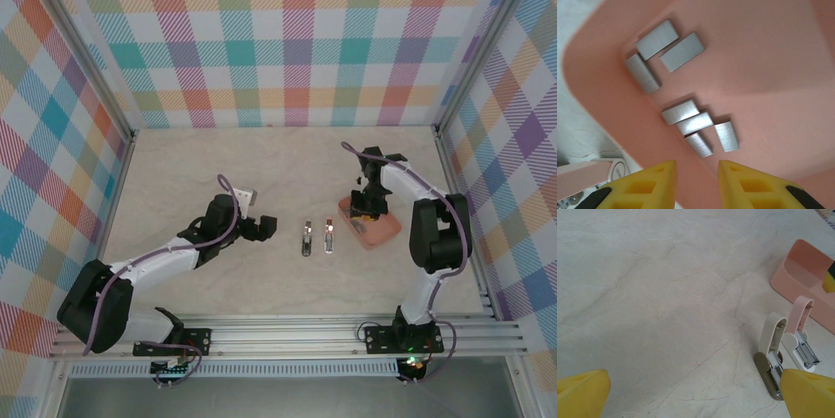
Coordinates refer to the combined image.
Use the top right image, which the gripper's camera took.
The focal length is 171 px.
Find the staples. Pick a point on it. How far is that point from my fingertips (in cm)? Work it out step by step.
Where the fingertips would meet: at (696, 169), depth ≈ 9.3 cm
Staples: at (695, 123), depth ≈ 13.1 cm
Ahead = object depth − fingertip depth = 13.1 − 9.3 = 3.8 cm
Right of the fingertips ≈ 0.0 cm
Down from the fingertips ≈ -2.1 cm
Straight-line distance = √(ahead² + right² + down²) = √(3.8² + 0.0² + (-2.1)²) = 4.3 cm
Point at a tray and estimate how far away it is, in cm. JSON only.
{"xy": [765, 65], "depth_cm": 11.0}
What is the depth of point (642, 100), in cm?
12.2
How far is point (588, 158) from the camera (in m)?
0.171
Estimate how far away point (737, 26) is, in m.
0.102
